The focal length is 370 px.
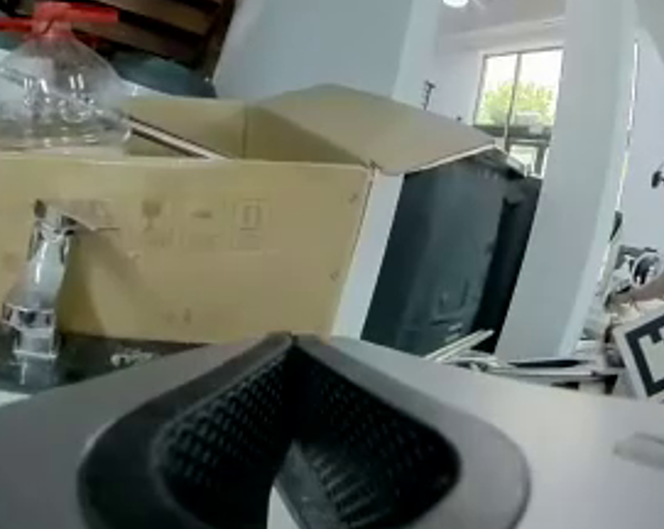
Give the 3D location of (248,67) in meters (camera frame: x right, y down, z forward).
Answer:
(-0.403, -0.962, 1.603)

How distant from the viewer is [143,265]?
412mm

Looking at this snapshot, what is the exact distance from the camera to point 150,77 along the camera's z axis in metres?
1.110

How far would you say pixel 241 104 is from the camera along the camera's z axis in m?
0.862

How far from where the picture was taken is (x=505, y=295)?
1.556 m

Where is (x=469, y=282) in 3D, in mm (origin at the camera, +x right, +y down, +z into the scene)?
(458, 72, 1246)

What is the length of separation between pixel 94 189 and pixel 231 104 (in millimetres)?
603

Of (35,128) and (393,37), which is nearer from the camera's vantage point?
(35,128)

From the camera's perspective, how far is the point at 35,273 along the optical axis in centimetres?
29.3

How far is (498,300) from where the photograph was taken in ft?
5.035

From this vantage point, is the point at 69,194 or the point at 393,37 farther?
the point at 393,37

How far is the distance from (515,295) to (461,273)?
1.188ft

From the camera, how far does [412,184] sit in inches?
41.34

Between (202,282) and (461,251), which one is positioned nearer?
(202,282)

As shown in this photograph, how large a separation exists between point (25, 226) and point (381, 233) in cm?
72.4

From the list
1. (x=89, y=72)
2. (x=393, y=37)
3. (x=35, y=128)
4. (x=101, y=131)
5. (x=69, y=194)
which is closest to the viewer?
(x=69, y=194)

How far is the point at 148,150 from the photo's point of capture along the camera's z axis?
639 millimetres

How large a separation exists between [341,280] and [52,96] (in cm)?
49.7

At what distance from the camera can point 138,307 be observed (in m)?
0.435

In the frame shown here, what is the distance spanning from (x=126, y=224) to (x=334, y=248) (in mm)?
277

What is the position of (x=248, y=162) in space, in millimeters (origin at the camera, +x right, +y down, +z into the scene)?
(-96, -116, 408)

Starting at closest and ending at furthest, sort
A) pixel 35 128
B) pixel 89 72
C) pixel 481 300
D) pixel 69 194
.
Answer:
pixel 69 194 → pixel 35 128 → pixel 89 72 → pixel 481 300

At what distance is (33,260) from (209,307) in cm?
22.8
